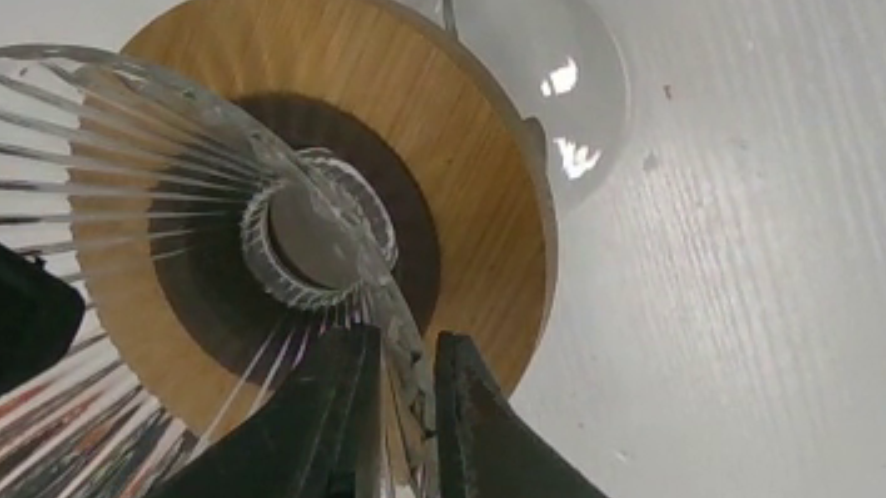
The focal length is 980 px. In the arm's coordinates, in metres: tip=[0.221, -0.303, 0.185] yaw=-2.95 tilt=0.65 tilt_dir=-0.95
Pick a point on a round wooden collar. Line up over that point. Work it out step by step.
Round wooden collar: at (331, 63)
Going straight down, the gripper lands at: (475, 282)
Offset right in the picture ~ -0.025 m
Offset up in the picture ~ 0.038 m
Picture right, in the arm's axes = (cos(yaw), sin(yaw)) = (cos(-2.95), sin(-2.95)) = (-0.982, -0.190)
Picture up, in the arm's axes = (-sin(yaw), cos(yaw)) = (0.190, -0.982)
Move = offset right * picture right + offset up * picture up = -0.025 * (-0.982, -0.190) + 0.038 * (0.190, -0.982) = (0.032, -0.033) m
New position = tip + move = (0.221, -0.303) + (0.032, -0.033) = (0.253, -0.336) m
Distance to move = sqrt(0.032**2 + (-0.033)**2) = 0.046 m
Already lined up (within 0.02 m)? 0.046 >= 0.02, so no
